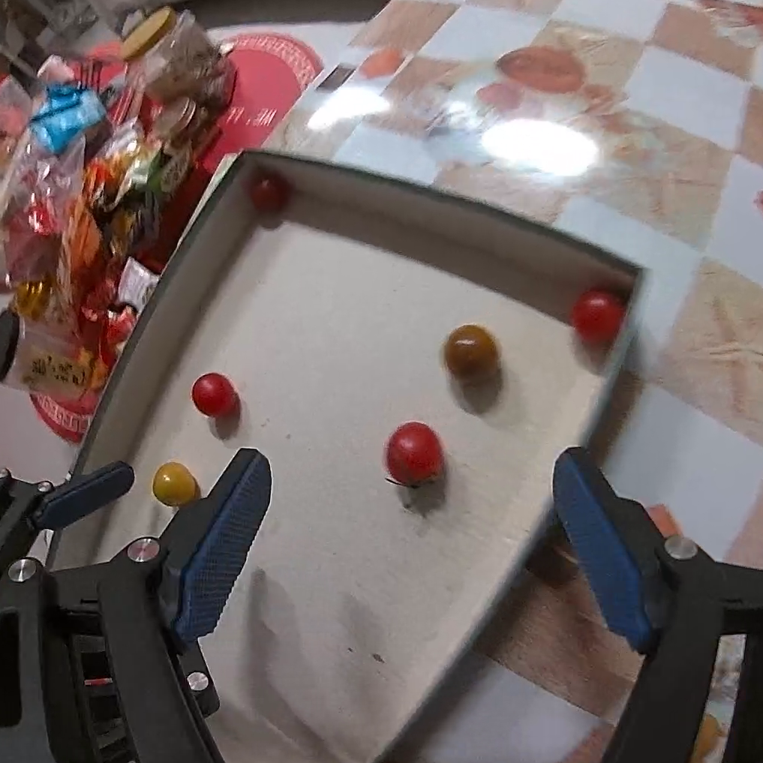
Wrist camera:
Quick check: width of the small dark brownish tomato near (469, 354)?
Roughly 2.1 cm.
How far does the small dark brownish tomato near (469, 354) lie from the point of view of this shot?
Its depth is about 16.8 cm.
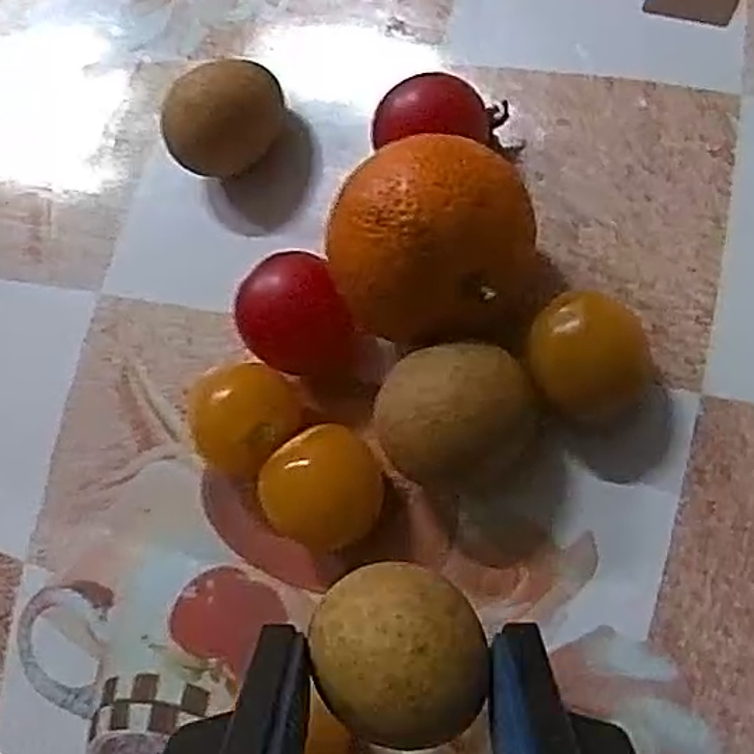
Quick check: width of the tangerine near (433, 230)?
Roughly 3.5 cm.
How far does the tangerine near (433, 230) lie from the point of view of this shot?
Its depth is about 13.2 cm.
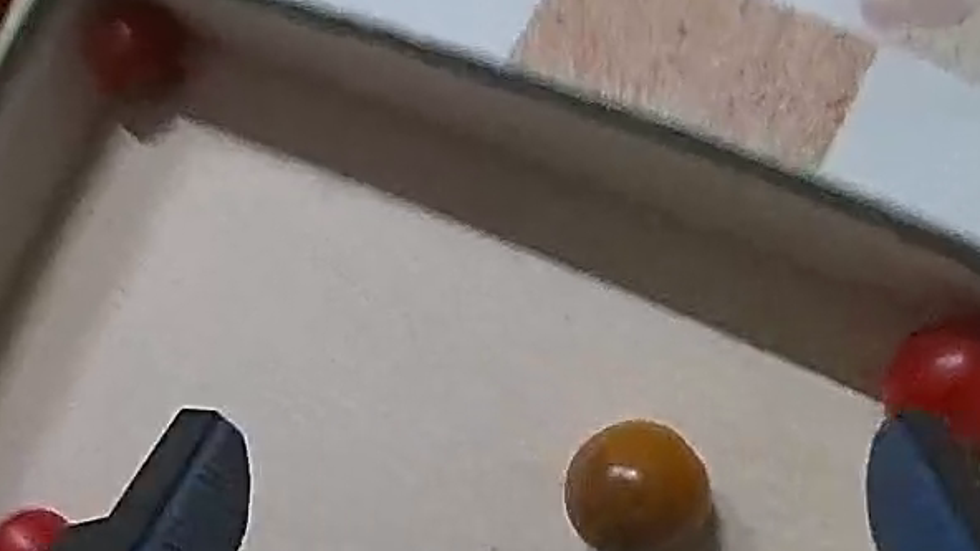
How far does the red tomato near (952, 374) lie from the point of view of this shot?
Its depth is about 13.8 cm.
